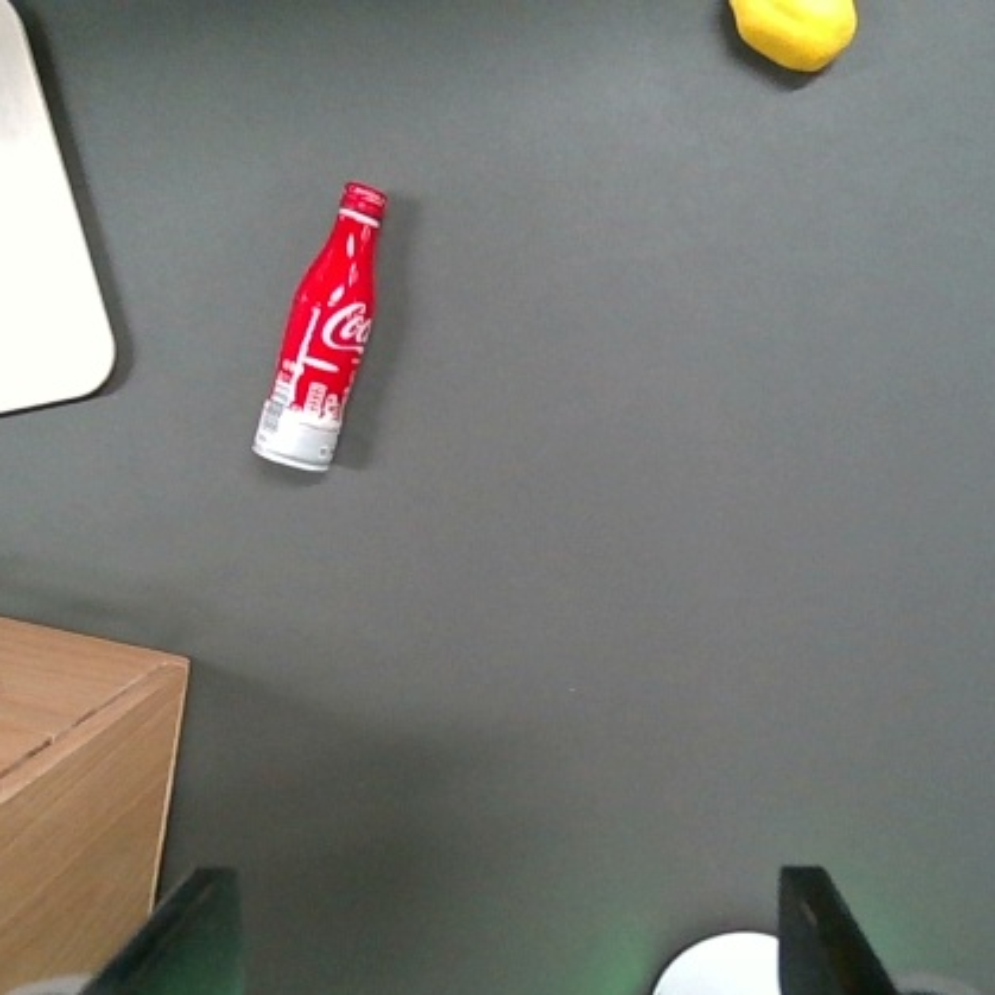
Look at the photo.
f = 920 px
Query: From this photo, how wide is the bottle (centimetres)?
Result: 5.0 cm
Query: Figure out the length of the bottle. [centimetres]
Result: 18.6 cm
Query: If I'm looking through this camera, how far away is the bottle (centimetres)?
Result: 59.2 cm
